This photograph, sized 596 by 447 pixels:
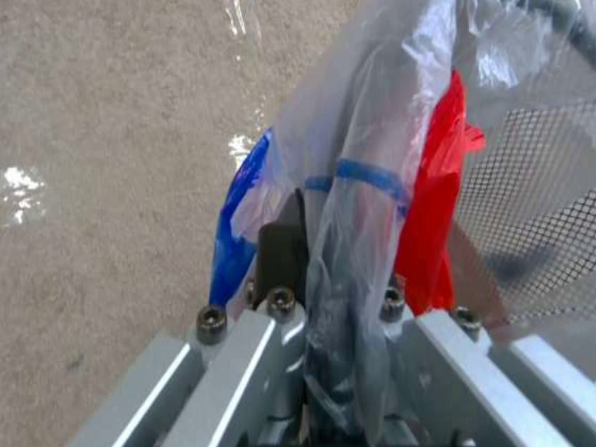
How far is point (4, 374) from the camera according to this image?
0.937 ft

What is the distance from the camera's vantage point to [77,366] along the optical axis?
1.015ft

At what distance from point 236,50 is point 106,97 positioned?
16.0 centimetres

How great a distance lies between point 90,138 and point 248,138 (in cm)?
17.3

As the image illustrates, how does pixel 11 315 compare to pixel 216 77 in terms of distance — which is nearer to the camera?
pixel 11 315

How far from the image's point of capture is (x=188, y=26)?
0.410 metres

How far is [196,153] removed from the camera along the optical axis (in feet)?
1.280

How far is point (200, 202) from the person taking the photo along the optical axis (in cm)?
38.4

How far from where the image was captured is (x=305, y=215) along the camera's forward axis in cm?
12.1

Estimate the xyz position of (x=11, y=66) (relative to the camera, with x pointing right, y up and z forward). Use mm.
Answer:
(-283, 116, 322)

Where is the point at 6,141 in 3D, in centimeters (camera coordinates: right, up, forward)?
(-27.7, 5.8, 31.1)

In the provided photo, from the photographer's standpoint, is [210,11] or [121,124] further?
[210,11]

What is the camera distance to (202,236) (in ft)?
1.242

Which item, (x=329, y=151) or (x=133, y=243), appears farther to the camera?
(x=133, y=243)

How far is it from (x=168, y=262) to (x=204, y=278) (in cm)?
4.1

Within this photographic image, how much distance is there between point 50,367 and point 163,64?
0.261 metres

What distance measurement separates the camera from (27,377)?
0.292m

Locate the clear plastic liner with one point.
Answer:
(366, 177)
